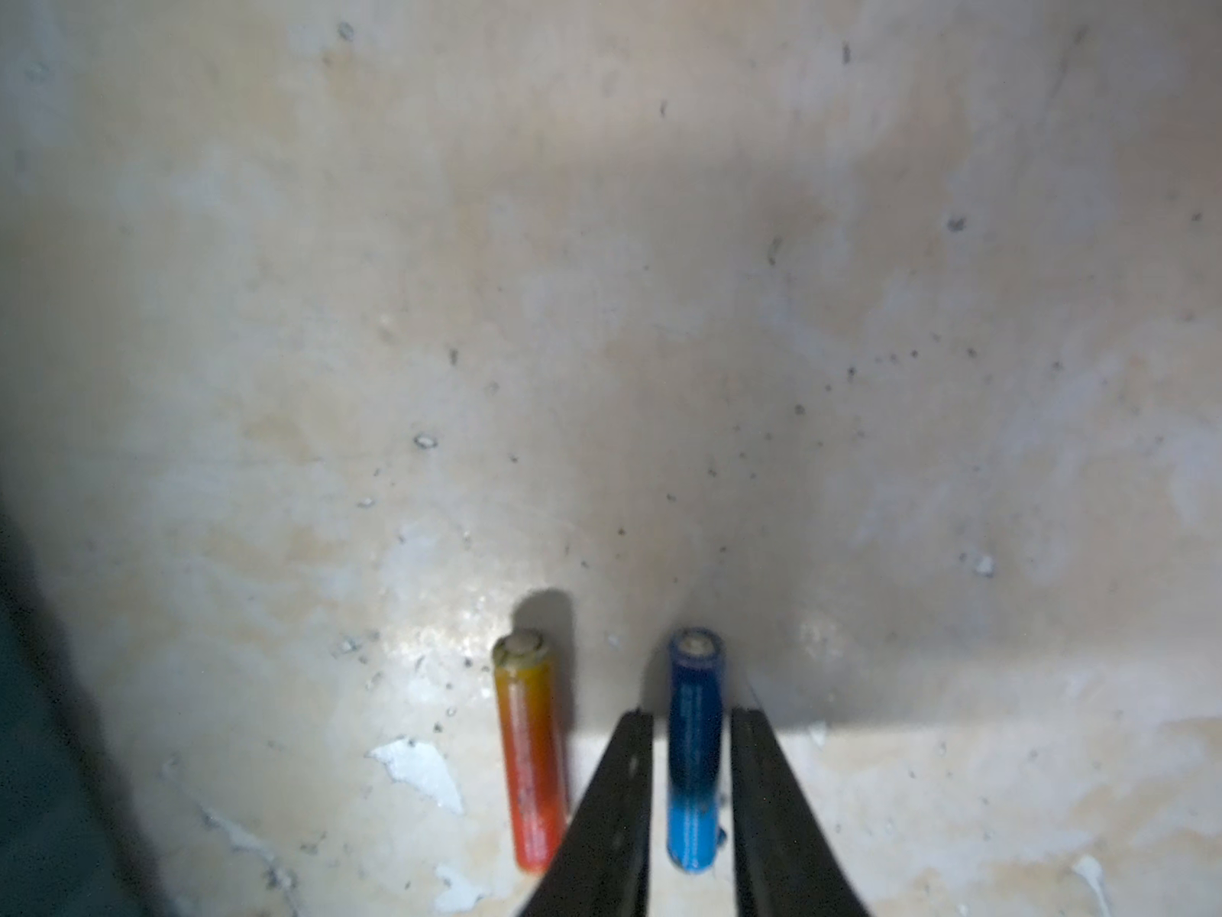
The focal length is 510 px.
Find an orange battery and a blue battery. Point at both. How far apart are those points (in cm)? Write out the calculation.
Orange battery: pixel (529, 755), depth ≈ 8.8 cm
Blue battery: pixel (695, 747), depth ≈ 9.0 cm
Difference across the image ≈ 2.9 cm
Depth difference = 9.0 - 8.8 = 0.2 cm
Total distance = √(difference across the image² + depth difference²) = √(2.9² + 0.2²) = 2.9 cm
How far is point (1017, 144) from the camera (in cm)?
7.8
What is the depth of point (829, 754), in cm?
10.2
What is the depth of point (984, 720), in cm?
10.1
